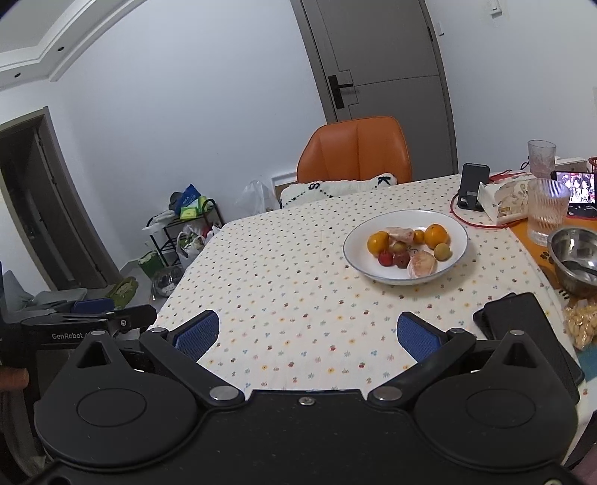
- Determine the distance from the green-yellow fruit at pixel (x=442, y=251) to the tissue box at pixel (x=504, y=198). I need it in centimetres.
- About 17.2 cm apart.
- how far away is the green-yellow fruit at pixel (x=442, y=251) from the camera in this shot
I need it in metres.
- Depth: 0.391 m.
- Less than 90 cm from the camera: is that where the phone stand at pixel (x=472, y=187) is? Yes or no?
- Yes.
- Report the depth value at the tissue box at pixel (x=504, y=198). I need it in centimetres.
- Maybe 40.1 cm.
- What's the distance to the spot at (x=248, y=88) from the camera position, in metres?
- 1.665 m, roughly.
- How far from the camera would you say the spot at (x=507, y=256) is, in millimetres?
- Around 360 mm.
